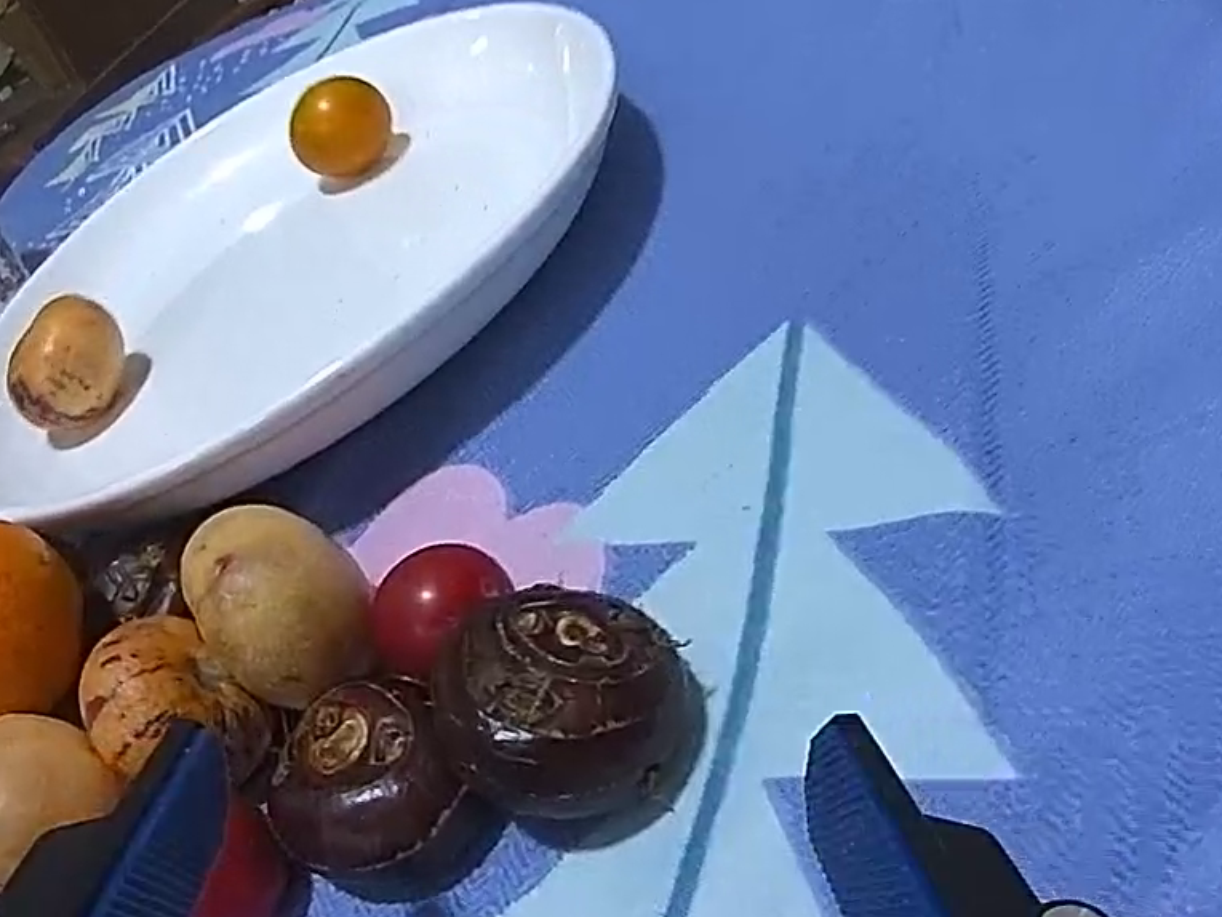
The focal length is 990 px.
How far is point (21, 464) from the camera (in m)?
0.294
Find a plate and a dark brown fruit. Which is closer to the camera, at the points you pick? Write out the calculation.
Plate: at (279, 306), depth ≈ 31.1 cm
Dark brown fruit: at (563, 696), depth ≈ 14.4 cm
Comparison: 14.4 < 31.1
Closer to the camera: dark brown fruit
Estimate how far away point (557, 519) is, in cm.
20.6
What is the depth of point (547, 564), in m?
0.200
